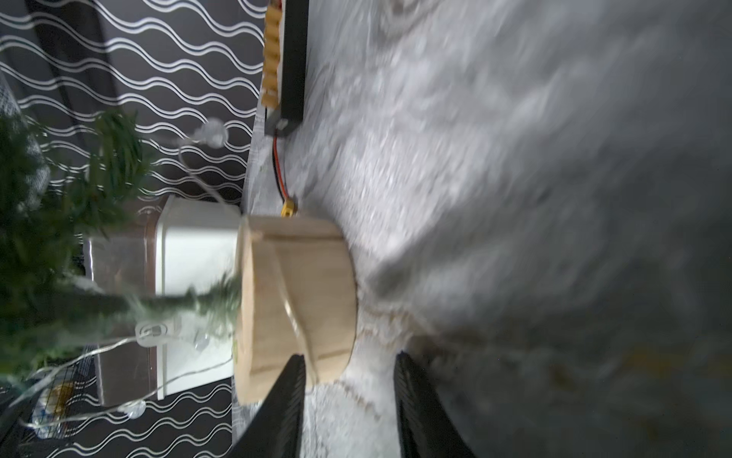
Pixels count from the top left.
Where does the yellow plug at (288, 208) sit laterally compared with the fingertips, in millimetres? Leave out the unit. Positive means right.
-59
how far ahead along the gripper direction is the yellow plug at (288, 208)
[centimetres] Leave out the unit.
14.0
